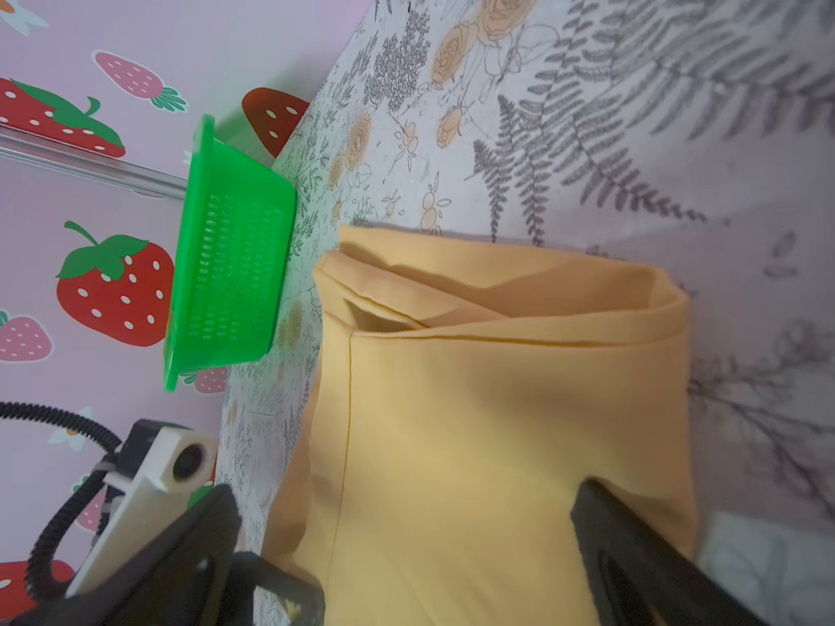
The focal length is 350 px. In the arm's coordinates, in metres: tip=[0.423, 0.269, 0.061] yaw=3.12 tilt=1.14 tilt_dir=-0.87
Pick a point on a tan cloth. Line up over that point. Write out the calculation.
Tan cloth: at (502, 379)
Spot straight below the gripper: (511, 491)
Gap right in the image ≈ 0.004 m
Gap up in the image ≈ 0.034 m
Image right, in the arm's axes = (cos(yaw), sin(yaw)) = (cos(3.12), sin(3.12)) = (-1.000, 0.022)
Image up, in the arm's axes = (-sin(yaw), cos(yaw)) = (-0.022, -1.000)
Move = gap right × image right + gap up × image up = 0.004 × (-1.000, 0.022) + 0.034 × (-0.022, -1.000) = (-0.005, -0.034) m
Goal = tip + move = (0.423, 0.269) + (-0.005, -0.034) = (0.418, 0.235) m
Length of the move = √((-0.005)² + (-0.034)²) = 0.034 m
Lined up already (within 0.02 m)? 0.034 ≥ 0.02, so no
